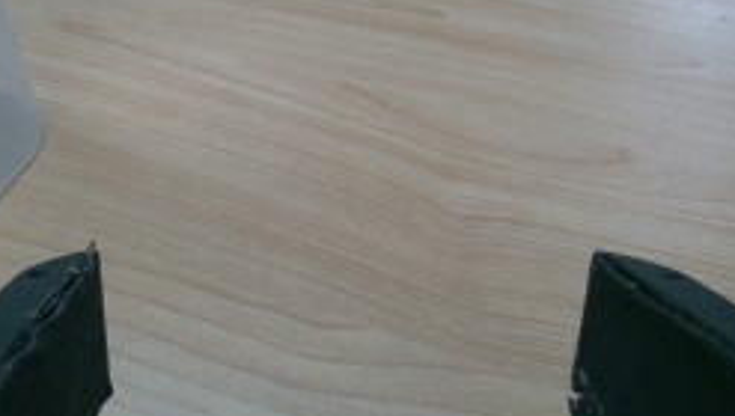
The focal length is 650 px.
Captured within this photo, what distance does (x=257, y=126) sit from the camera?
218 millimetres

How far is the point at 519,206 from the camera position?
205mm

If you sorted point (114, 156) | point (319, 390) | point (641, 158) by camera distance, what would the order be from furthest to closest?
point (641, 158) > point (114, 156) > point (319, 390)

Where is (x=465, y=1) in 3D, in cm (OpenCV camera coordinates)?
(3.9, -8.5, 28.0)

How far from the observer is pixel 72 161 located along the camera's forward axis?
19.9cm

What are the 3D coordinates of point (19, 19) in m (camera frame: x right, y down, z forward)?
(-0.139, -0.076, 0.247)

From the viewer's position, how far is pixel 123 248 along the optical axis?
0.179m

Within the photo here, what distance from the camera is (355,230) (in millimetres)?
192

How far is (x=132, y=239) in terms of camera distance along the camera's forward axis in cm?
18.1

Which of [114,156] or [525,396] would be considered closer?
[525,396]

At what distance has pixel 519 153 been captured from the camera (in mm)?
221

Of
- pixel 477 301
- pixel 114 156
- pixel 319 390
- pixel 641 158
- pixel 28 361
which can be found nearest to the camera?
pixel 28 361

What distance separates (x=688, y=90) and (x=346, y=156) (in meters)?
0.131

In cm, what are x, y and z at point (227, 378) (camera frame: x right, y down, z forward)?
(-3.5, 4.3, 15.6)

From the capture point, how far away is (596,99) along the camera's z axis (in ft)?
0.801

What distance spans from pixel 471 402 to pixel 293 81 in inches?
5.15

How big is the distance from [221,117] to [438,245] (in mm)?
86

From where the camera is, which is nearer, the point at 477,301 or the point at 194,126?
the point at 477,301

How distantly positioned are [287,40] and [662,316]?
0.653ft

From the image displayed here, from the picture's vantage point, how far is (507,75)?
0.816ft

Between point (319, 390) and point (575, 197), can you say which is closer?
point (319, 390)

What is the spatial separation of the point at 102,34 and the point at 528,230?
174 millimetres

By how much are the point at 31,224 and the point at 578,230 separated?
0.533ft
